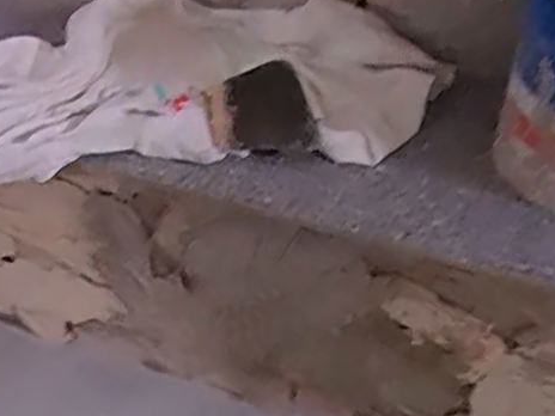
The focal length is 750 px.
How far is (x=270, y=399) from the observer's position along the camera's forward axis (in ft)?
2.526

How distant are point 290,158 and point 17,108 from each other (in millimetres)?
237

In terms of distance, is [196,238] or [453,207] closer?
[453,207]

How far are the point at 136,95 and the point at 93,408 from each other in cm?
36.4

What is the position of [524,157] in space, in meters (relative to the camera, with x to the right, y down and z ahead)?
(0.212, -0.044, 0.641)

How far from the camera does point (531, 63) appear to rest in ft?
1.890

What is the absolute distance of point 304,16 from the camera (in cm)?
78.9

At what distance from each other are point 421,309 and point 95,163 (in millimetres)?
301

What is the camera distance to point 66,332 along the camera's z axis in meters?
0.847

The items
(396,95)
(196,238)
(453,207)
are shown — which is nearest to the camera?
(453,207)

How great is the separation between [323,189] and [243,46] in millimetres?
262

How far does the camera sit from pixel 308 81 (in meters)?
0.703

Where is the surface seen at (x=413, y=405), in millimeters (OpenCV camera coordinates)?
(126, 183, 691)

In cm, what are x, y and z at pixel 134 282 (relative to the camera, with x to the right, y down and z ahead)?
(-14.0, 7.3, 73.8)

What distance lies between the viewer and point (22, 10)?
2.796 ft

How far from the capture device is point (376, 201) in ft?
1.972

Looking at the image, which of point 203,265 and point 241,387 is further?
point 241,387

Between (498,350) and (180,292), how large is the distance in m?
0.299

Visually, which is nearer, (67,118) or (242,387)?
(67,118)

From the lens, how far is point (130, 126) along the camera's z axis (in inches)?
26.09

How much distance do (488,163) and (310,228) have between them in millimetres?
209

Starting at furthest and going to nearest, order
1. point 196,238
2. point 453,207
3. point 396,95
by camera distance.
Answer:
point 396,95 > point 196,238 > point 453,207

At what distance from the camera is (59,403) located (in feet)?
2.769
